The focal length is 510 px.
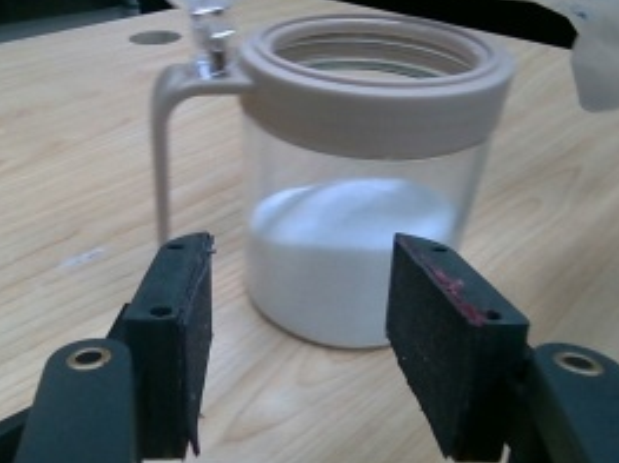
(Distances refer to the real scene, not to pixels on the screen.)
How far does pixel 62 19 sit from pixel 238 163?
1564 mm

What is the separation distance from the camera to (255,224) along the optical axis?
17.4 cm

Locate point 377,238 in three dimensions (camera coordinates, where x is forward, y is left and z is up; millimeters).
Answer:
(156, -20, -2)

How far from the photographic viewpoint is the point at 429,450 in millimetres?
152

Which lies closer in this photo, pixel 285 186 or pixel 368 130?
pixel 368 130

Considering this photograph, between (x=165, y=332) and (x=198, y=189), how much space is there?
201mm

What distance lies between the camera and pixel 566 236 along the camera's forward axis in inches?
9.77

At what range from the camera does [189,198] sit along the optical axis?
0.25 m

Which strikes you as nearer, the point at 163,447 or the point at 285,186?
the point at 163,447

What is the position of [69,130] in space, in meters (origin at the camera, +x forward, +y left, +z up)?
(0.309, 0.152, 0.064)

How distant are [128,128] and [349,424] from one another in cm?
23.9

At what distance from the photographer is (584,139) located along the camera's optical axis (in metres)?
0.34

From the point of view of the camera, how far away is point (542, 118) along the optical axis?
361 millimetres

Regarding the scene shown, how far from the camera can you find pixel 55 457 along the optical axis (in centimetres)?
4.8

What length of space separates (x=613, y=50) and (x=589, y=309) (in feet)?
0.31

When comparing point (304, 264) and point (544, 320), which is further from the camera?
point (544, 320)

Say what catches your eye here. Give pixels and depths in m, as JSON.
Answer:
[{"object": "jar", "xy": [365, 200], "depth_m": 0.148}]

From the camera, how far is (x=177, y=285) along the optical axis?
2.99 inches
